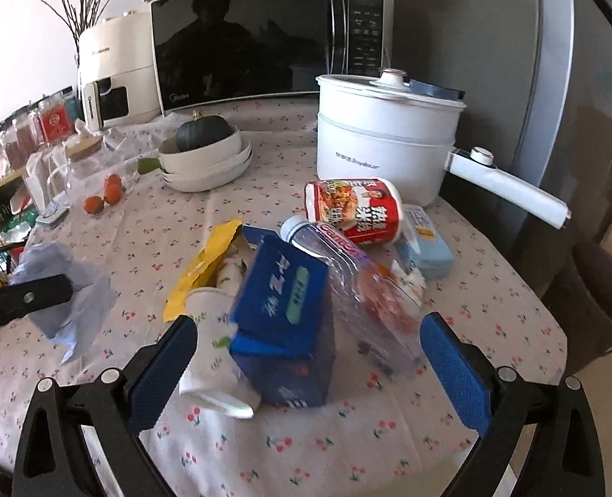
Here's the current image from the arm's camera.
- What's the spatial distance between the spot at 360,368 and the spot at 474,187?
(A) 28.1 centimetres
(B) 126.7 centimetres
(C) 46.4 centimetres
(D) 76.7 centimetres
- (C)
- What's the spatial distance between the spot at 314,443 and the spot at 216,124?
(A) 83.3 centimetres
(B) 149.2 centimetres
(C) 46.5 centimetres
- (C)
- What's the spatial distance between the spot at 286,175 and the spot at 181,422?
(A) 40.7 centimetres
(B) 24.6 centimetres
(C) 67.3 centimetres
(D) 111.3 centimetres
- (A)
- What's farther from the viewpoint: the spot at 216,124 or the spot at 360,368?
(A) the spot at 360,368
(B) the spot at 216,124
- (B)
